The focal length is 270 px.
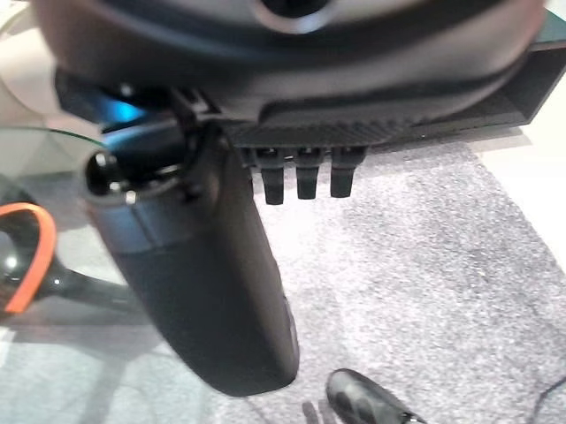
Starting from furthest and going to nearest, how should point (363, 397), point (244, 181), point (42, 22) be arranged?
1. point (363, 397)
2. point (244, 181)
3. point (42, 22)

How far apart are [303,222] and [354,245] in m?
0.115

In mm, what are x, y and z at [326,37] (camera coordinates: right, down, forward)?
(7, -30, 44)

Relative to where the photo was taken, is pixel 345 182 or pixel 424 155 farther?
pixel 424 155

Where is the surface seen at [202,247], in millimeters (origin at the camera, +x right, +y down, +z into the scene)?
(-17, 6, 56)

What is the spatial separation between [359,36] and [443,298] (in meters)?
0.496

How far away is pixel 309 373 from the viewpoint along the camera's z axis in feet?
1.356

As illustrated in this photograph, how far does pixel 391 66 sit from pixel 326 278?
46.6 cm

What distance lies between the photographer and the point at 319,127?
0.066 metres

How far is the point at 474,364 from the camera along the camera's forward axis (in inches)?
15.14

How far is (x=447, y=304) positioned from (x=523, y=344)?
10.8cm

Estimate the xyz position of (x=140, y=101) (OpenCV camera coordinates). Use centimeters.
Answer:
(-2.6, -2.2, 4.9)

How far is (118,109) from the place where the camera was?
0.161ft

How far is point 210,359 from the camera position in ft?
0.253

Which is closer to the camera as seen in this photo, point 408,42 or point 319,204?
point 408,42

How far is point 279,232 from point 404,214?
0.838ft

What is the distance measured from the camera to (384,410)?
1.151ft

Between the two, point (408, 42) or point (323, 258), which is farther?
point (323, 258)

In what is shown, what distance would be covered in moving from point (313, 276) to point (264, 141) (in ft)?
1.457

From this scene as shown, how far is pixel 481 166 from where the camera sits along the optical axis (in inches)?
22.66

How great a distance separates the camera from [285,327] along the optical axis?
9.4 centimetres

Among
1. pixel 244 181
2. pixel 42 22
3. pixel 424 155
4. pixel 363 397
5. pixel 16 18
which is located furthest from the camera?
pixel 424 155

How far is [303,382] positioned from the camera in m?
0.408
